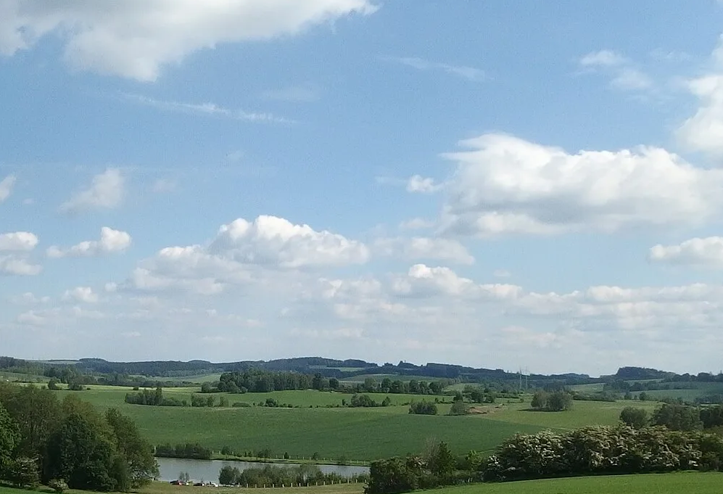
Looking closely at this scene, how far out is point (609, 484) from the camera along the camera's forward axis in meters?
59.8

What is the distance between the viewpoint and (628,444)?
3176 inches

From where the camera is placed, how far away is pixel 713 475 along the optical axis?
67656 mm

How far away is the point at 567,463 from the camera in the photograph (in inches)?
3200

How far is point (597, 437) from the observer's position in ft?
266

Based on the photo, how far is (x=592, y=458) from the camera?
80.4m
